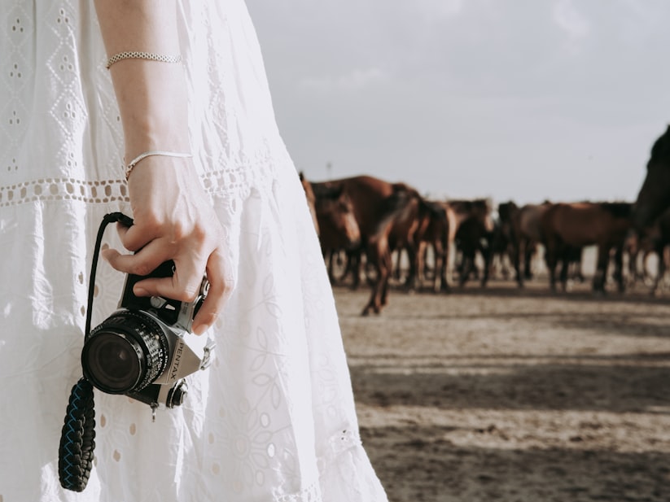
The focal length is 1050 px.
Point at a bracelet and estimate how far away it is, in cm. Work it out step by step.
Pixel: (142, 57)
Opposite edges: (107, 58), (180, 57)
Size in pixels = √((180 - 107)² + (58 - 57)²) = 73 px
Real size ≈ 6.0 cm
Distance = focal length · real size / size in pixels = 1050 · 6.0 / 73 = 86.3 cm
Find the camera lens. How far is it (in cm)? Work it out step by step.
Pixel: (124, 353)
Opposite edges: (85, 377), (162, 330)
Size in pixels = √((162 - 85)² + (377 - 330)²) = 90 px
Real size ≈ 7.0 cm
Distance = focal length · real size / size in pixels = 1050 · 7.0 / 90 = 81.7 cm
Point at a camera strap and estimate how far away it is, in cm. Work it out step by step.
Pixel: (83, 395)
Opposite edges: (71, 487), (107, 214)
Size in pixels = √((107 - 71)² + (487 - 214)²) = 275 px
Real size ≈ 22.0 cm
Distance = focal length · real size / size in pixels = 1050 · 22.0 / 275 = 84.0 cm
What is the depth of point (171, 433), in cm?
90.5
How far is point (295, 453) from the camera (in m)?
0.939
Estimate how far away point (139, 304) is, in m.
0.846
